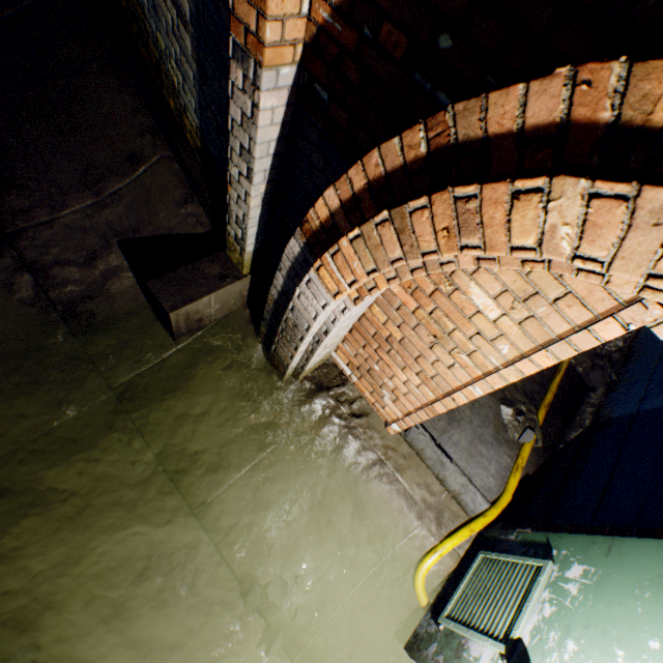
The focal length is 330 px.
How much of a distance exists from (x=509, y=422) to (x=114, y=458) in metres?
3.69

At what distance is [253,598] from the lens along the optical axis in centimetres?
242

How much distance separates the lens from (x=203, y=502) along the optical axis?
104 inches

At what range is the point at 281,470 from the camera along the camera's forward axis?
2.84 m

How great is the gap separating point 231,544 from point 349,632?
111cm

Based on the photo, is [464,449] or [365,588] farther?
[464,449]

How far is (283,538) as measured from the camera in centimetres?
266

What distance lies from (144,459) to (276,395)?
46.6 inches

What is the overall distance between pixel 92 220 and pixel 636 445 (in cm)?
501

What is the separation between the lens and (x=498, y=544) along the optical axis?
2.50 m

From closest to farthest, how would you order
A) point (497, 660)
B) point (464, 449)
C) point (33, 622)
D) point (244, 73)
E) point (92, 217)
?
1. point (244, 73)
2. point (497, 660)
3. point (33, 622)
4. point (92, 217)
5. point (464, 449)

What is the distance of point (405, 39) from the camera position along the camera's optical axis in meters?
1.18

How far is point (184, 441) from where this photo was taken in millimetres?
2779

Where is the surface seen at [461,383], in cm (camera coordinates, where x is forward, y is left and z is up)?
(209, -82, -33)

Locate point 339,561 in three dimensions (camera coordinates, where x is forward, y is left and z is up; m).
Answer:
(2.67, -0.06, -1.86)

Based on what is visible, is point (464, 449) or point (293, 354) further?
point (464, 449)

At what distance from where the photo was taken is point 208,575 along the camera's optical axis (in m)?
2.54

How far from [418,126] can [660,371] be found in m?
4.15

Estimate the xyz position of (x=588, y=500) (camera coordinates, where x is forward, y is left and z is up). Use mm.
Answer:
(2717, -2110, -1388)

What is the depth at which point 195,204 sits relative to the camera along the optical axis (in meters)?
2.99

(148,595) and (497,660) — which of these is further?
(148,595)

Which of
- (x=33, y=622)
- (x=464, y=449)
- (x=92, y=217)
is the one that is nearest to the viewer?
(x=33, y=622)

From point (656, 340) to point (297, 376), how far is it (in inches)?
175
